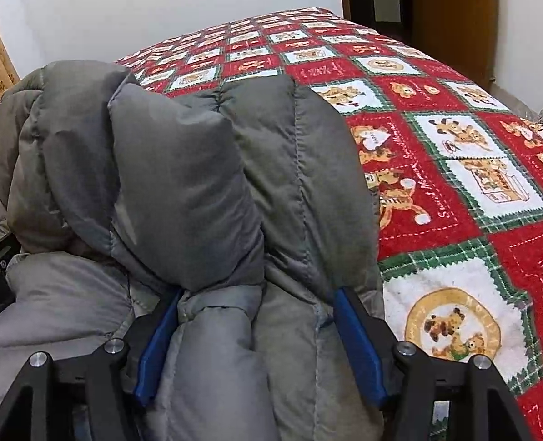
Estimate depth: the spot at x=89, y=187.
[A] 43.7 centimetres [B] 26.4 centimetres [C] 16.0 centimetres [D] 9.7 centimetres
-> D
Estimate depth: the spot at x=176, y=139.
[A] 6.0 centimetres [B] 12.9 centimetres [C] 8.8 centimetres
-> C
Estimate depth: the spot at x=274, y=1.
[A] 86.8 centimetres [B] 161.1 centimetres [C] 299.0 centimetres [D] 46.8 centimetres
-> B
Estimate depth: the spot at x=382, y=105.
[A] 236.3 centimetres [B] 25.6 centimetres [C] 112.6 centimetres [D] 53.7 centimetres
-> B
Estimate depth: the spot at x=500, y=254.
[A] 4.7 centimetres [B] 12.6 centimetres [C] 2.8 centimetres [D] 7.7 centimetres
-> B
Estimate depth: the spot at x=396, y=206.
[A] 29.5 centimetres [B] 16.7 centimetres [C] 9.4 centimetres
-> B
